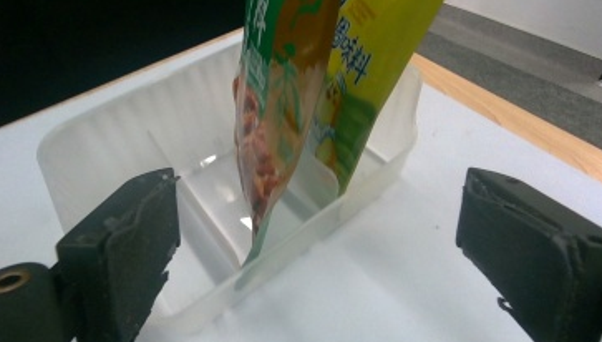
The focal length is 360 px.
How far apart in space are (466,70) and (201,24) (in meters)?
1.067

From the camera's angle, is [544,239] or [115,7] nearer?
[544,239]

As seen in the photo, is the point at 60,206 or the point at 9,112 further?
the point at 9,112

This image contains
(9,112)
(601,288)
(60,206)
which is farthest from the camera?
(9,112)

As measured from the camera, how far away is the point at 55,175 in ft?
0.701

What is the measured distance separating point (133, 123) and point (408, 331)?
0.237m

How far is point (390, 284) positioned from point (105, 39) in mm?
1187

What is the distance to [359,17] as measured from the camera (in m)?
0.215

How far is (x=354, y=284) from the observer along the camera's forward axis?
248 mm

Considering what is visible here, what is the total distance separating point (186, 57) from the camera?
45.1cm

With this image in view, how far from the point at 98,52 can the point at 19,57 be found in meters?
0.210

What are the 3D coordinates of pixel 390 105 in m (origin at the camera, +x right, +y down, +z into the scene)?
(0.070, -0.052, 0.286)

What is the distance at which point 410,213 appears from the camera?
0.283 metres

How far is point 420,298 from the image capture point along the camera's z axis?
24.2 cm

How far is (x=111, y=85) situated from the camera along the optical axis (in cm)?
41.6

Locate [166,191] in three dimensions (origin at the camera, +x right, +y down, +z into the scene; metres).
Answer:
(-0.032, 0.005, 0.085)

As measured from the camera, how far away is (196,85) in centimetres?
28.0

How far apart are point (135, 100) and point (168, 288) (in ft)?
0.447

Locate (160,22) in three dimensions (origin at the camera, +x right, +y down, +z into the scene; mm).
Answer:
(-469, -493, 1171)

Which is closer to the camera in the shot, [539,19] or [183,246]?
[183,246]

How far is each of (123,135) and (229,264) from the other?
124mm

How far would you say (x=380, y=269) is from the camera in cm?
25.4

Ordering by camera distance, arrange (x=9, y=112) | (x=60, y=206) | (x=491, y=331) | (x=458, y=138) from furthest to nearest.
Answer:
(x=9, y=112) → (x=458, y=138) → (x=491, y=331) → (x=60, y=206)
